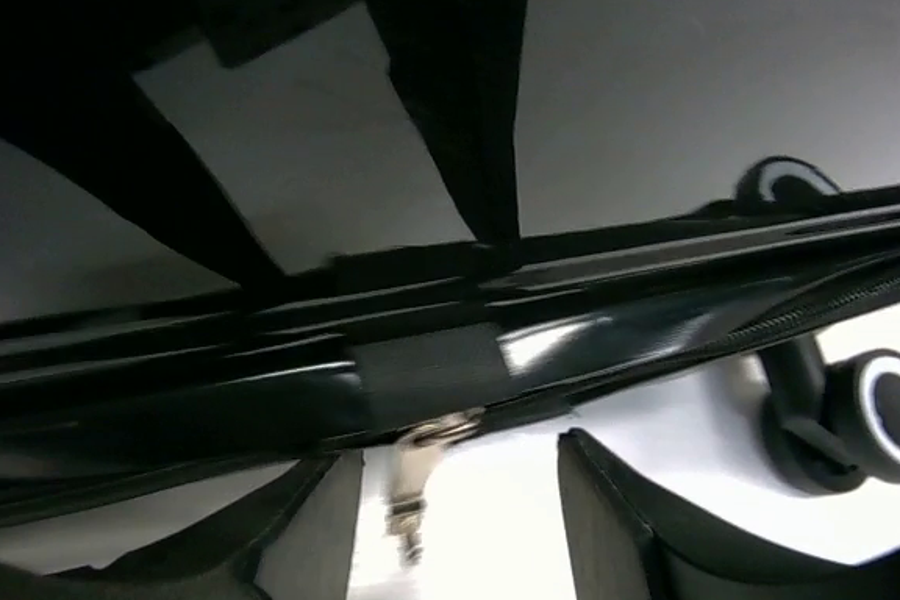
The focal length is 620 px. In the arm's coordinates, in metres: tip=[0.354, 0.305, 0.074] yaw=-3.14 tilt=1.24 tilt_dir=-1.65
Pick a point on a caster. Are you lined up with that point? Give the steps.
Caster: pixel (863, 416)
Going straight down, the gripper lands at: (459, 442)
Gap right in the picture ≈ 0.166 m
Gap up in the picture ≈ 0.027 m
Picture right, in the arm's axes = (cos(yaw), sin(yaw)) = (cos(-3.14), sin(-3.14)) = (-1.000, -0.002)
Picture up, in the arm's axes = (-sin(yaw), cos(yaw)) = (0.002, -1.000)
Move = gap right × picture right + gap up × picture up = 0.166 × (-1.000, -0.002) + 0.027 × (0.002, -1.000) = (-0.166, -0.027) m
Goal = tip + move = (0.354, 0.305) + (-0.166, -0.027) = (0.188, 0.278) m
Length of the move = √((-0.166)² + (-0.027)²) = 0.168 m
Lined up (within 0.02 m)? 0.168 ≥ 0.02, so no
